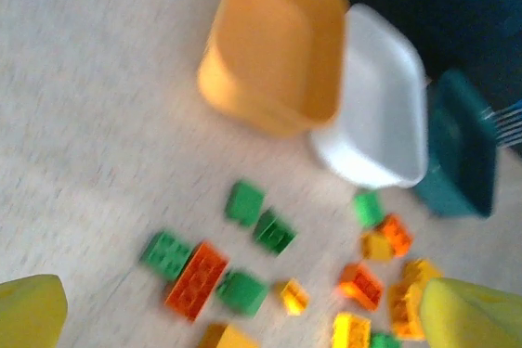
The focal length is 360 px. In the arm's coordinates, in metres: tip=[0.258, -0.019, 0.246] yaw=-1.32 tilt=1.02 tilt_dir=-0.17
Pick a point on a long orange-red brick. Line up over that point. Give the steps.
Long orange-red brick: at (197, 279)
Going straight down, the gripper lands at: (73, 309)
Offset right in the picture ≈ 0.092 m
Offset up in the picture ≈ 0.027 m
Picture right, in the arm's axes = (cos(yaw), sin(yaw)) = (cos(-1.32), sin(-1.32)) = (0.248, -0.969)
Picture up, in the arm's axes = (-sin(yaw), cos(yaw)) = (0.969, 0.248)
Move = offset right * picture right + offset up * picture up = 0.092 * (0.248, -0.969) + 0.027 * (0.969, 0.248) = (0.049, -0.082) m
New position = tip + move = (0.258, -0.019) + (0.049, -0.082) = (0.307, -0.101) m
Length of the move = sqrt(0.049^2 + (-0.082)^2) = 0.096 m
Lined up already (within 0.02 m)? 0.096 >= 0.02, so no
